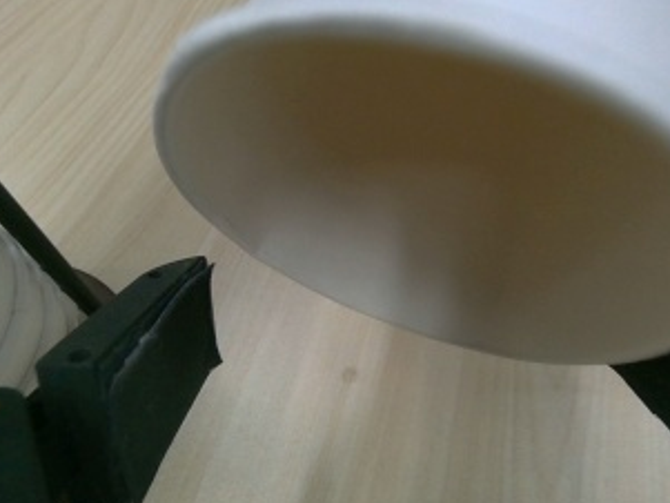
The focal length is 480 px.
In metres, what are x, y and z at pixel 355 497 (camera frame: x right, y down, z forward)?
(0.007, 0.086, 0.169)

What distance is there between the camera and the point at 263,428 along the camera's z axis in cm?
18.1

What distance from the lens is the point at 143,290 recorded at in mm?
78

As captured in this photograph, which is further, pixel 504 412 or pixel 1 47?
pixel 1 47

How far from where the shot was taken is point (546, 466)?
0.173 m

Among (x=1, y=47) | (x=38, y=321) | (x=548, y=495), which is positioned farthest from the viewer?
(x=1, y=47)

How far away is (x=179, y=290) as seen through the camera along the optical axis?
80 millimetres

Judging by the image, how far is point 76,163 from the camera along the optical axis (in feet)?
0.825

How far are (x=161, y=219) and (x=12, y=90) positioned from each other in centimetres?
13.3

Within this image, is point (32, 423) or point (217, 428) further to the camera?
point (217, 428)

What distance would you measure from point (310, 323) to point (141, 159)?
0.420 ft

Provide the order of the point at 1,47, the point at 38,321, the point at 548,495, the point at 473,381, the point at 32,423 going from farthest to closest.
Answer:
the point at 1,47 → the point at 473,381 → the point at 548,495 → the point at 38,321 → the point at 32,423

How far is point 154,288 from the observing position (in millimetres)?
79

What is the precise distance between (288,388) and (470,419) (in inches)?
2.82

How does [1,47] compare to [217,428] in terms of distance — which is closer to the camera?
[217,428]

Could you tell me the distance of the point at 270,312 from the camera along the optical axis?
0.207 m

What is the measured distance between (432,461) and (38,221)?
0.203m

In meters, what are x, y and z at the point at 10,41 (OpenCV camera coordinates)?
(-0.198, -0.129, 0.305)

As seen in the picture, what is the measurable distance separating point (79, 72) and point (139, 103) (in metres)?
0.048

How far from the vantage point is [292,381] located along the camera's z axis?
0.628ft

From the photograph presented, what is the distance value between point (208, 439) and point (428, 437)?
0.266ft

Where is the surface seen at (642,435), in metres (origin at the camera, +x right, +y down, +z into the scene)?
(0.117, 0.070, 0.176)

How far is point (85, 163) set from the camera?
25.2 centimetres
